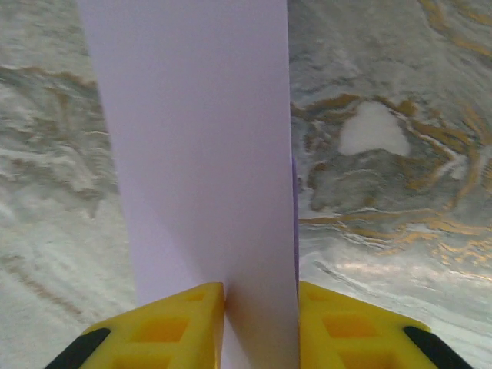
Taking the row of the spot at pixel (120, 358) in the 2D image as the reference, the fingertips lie above it.
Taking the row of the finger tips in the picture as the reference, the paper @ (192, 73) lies above it.
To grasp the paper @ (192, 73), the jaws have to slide left.
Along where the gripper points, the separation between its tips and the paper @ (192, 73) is 2 inches.
